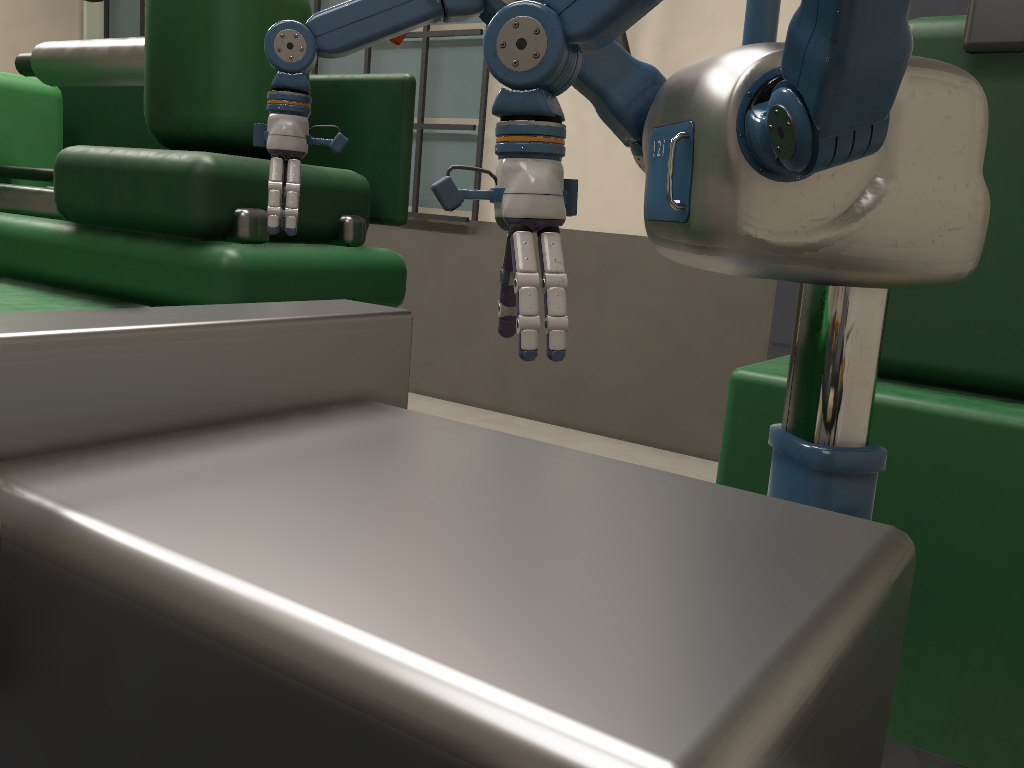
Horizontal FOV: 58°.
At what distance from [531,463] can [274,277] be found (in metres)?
1.48

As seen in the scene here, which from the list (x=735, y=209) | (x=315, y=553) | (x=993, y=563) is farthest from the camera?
(x=993, y=563)

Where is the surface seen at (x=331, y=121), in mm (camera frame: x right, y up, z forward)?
(-439, 638, 2238)

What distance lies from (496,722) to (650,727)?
35 millimetres

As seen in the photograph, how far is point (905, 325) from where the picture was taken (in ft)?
6.69

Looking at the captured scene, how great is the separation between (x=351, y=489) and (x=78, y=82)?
90.30 inches

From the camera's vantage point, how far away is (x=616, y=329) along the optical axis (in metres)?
4.95

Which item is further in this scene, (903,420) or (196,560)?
(903,420)

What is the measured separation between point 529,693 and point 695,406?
4.62 m

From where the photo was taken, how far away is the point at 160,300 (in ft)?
5.99

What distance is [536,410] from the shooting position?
5.29 metres

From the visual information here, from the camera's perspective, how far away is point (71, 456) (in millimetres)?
373

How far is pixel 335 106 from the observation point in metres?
2.23

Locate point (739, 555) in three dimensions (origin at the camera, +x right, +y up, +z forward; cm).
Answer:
(8.0, -6.1, 32.5)

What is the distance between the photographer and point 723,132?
1.03 meters

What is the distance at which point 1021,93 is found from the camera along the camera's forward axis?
1.87 meters

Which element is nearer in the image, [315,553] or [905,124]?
[315,553]

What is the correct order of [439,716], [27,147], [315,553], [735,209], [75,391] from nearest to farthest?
[439,716] → [315,553] → [75,391] → [735,209] → [27,147]

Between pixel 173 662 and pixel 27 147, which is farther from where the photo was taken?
pixel 27 147

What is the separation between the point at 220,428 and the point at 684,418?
4.47 m

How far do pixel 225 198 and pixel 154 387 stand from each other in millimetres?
1457

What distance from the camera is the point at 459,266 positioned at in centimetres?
548.2

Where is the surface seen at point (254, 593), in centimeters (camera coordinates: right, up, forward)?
(-7.3, -6.0, 26.2)
